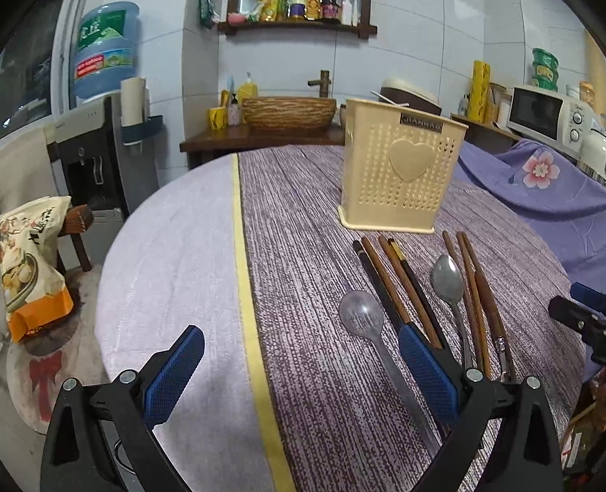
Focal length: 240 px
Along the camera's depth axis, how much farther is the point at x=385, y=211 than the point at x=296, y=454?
7.3 inches.
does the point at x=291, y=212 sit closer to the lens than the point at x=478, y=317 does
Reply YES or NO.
NO.
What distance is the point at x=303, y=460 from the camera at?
3.8 inches.
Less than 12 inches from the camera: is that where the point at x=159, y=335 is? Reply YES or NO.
YES.
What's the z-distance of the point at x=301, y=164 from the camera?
19.6 inches.
